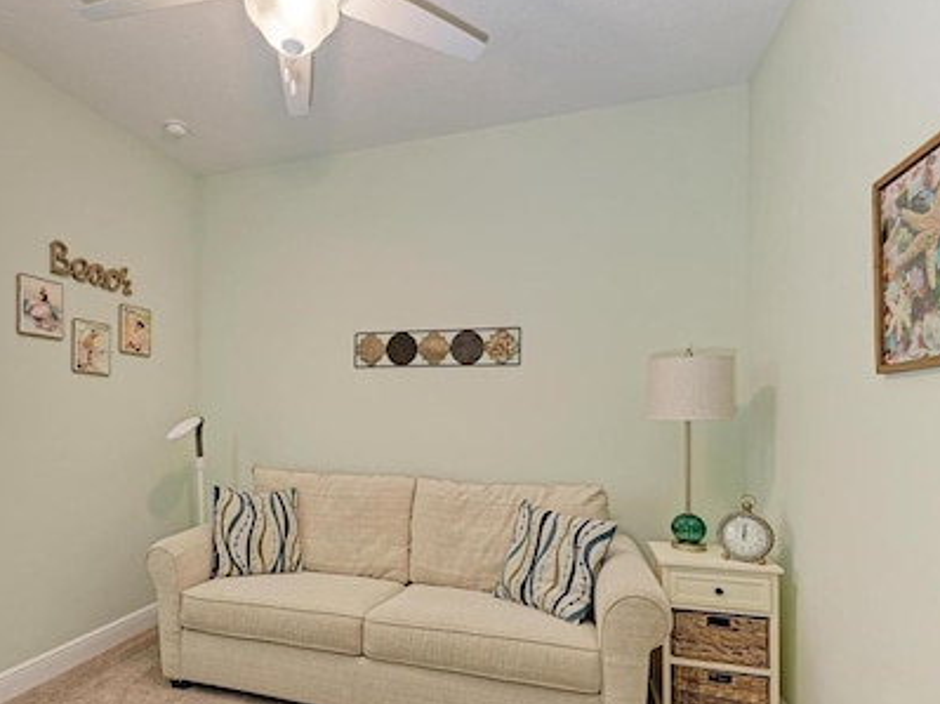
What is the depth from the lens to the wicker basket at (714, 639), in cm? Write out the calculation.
Edges: (670, 636), (771, 644)
Actual size across the view ~ 37.1 cm
Apparent size = sqrt((771 - 670)**2 + (644 - 636)**2) = 101 px
Focal length ~ 580 px
Depth = focal length * actual size / apparent size = 580 * 37.1 / 101 = 213.0 cm
